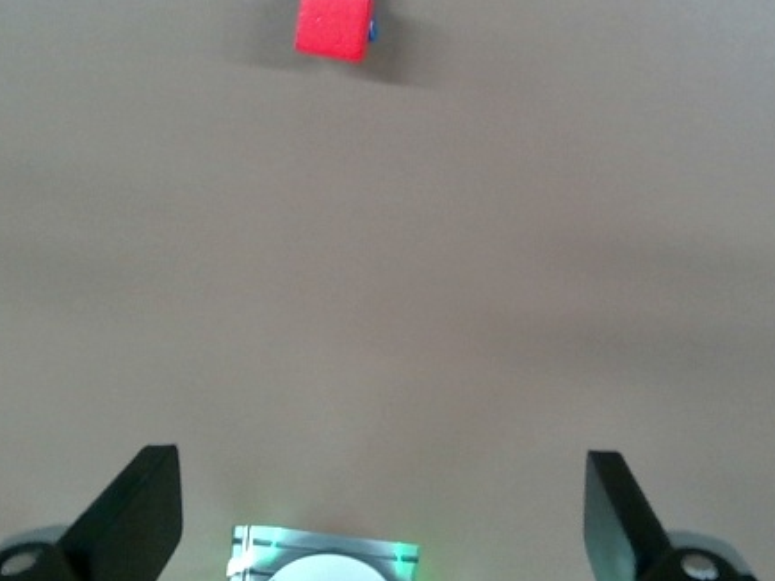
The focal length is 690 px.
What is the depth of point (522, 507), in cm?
72.2
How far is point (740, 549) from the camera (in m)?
0.745
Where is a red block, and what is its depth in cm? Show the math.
Pixel: (334, 18)
Edges: (297, 16), (367, 28)
Size in pixels = √((367 - 297)² + (28 - 16)²) = 71 px
Physical size ≈ 5.2 cm
Depth = focal length × physical size / size in pixels = 690 × 5.2 / 71 = 50.5 cm
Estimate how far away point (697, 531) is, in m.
0.737
